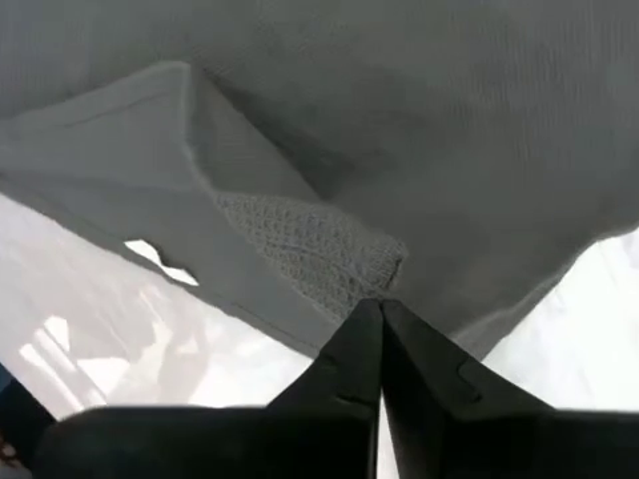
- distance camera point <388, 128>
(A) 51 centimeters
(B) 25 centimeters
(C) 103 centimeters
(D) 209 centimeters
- (B)
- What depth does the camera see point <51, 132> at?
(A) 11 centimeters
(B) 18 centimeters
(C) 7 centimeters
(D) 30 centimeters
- (D)
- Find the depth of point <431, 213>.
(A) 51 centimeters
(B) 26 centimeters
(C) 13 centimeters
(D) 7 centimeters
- (B)
